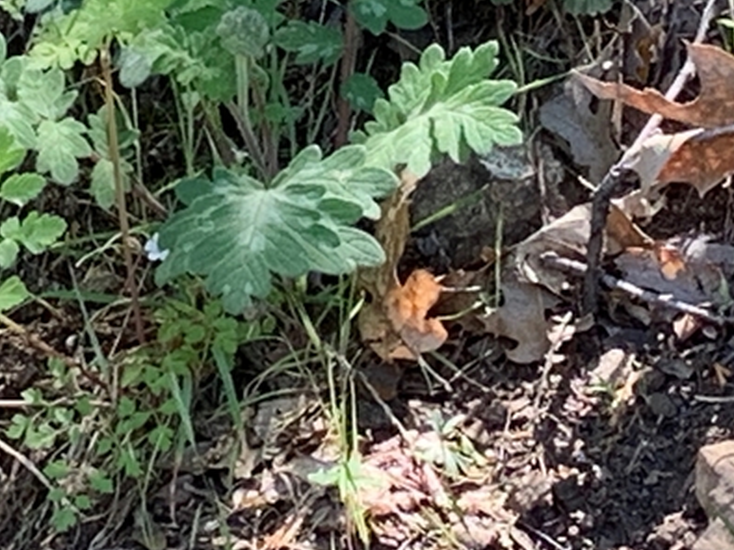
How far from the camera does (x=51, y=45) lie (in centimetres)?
203

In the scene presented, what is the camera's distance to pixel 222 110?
248 cm

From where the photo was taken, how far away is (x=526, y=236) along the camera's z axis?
231 cm

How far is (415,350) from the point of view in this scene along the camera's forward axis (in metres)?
2.25

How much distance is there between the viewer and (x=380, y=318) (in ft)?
7.39

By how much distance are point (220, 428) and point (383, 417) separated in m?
0.24

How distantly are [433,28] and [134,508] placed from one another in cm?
85

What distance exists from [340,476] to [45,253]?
2.10 feet

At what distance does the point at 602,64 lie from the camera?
2.29 meters

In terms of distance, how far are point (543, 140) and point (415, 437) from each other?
49 centimetres

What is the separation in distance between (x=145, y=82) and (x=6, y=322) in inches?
17.5

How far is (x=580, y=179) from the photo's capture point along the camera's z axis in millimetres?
2309

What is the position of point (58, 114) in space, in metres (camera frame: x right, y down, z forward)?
(-0.42, -0.22, 2.10)

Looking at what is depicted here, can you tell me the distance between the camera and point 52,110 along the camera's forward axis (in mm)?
2096

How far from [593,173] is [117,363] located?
0.76m

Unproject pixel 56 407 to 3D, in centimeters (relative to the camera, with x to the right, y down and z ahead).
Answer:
(-46, 20, 232)

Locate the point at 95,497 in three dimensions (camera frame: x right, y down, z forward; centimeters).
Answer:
(-39, 32, 228)

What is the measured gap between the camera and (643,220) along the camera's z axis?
88.3 inches
